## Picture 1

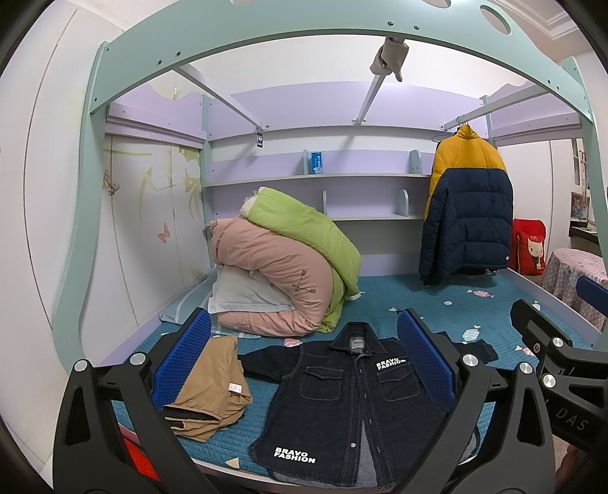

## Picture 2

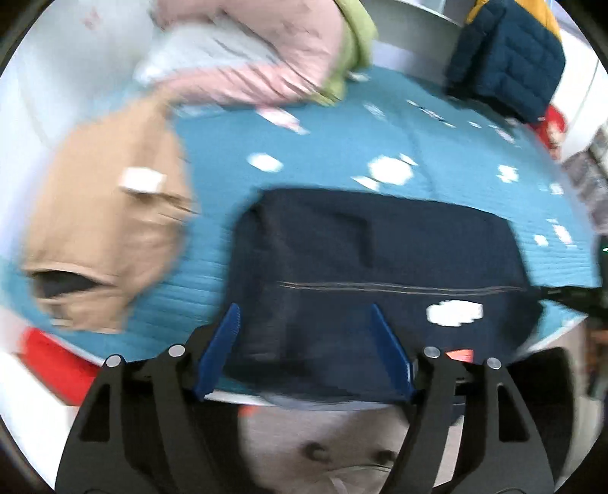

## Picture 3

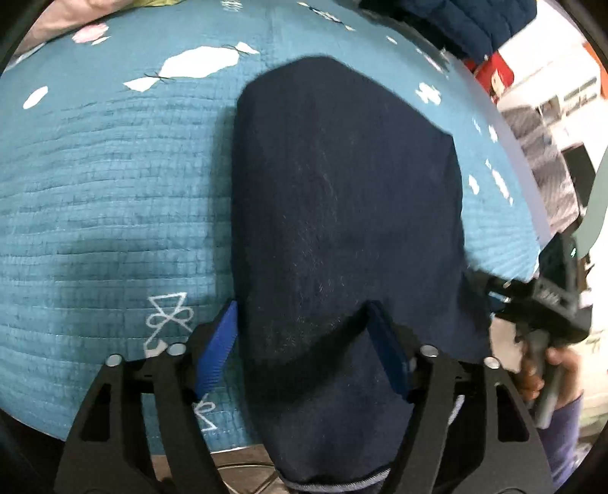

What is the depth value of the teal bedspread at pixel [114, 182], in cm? 11.9
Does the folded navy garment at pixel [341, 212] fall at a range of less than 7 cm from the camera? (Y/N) N
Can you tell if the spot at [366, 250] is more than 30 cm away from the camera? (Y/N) N
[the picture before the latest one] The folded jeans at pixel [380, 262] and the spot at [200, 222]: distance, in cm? 25.2
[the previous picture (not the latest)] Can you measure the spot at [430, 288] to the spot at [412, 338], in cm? 23.6
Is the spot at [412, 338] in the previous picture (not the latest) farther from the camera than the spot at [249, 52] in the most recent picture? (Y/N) N
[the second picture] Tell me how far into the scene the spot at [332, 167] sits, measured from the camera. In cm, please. 39.0
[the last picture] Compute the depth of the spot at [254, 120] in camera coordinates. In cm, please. 13.1
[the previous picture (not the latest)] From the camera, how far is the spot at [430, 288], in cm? 27.8
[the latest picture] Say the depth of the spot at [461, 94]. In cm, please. 58.0
